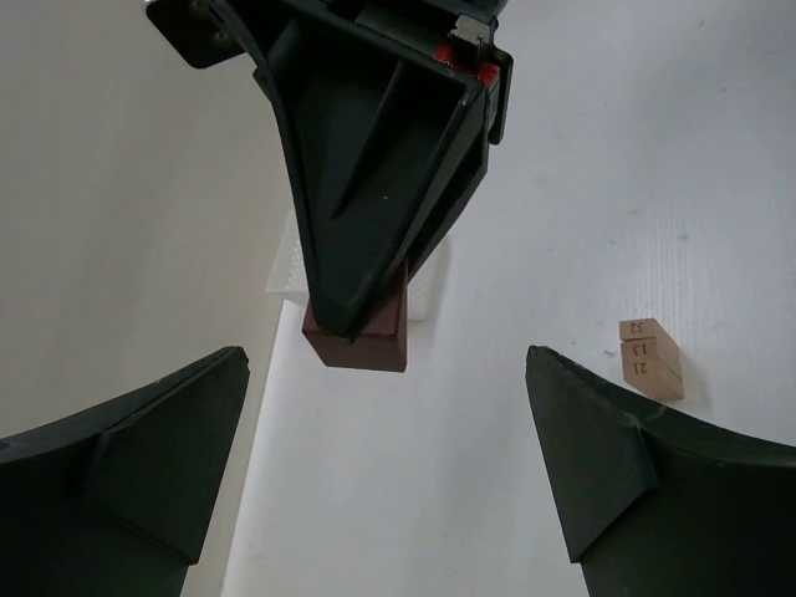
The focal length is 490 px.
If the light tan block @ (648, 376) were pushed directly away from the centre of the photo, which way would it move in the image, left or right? Right
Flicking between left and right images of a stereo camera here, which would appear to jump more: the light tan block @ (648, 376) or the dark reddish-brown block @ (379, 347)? The dark reddish-brown block
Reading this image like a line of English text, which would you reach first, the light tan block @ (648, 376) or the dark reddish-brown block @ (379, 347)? The dark reddish-brown block
